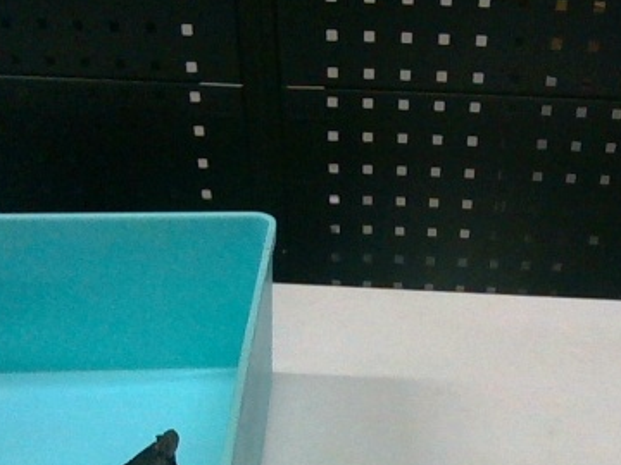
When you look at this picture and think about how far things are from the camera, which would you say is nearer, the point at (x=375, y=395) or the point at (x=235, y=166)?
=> the point at (x=375, y=395)
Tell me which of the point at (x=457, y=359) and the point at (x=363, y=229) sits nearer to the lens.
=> the point at (x=457, y=359)
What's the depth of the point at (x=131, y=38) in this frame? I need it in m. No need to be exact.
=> 0.76 meters
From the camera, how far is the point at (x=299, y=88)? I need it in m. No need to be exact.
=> 0.75 meters
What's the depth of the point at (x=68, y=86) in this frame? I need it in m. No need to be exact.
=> 0.79 meters
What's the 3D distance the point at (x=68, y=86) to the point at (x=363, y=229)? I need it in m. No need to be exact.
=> 0.35 meters
